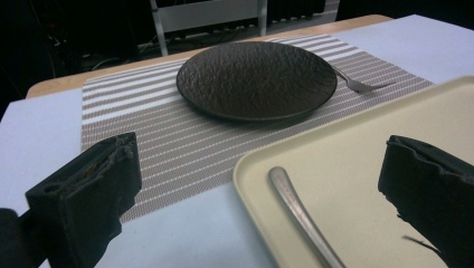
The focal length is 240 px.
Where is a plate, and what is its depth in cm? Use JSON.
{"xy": [247, 80], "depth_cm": 33.6}
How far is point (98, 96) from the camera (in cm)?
33.0
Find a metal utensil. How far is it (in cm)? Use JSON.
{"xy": [278, 176], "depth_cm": 21.2}
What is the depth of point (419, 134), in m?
0.256
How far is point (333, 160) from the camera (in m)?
0.231
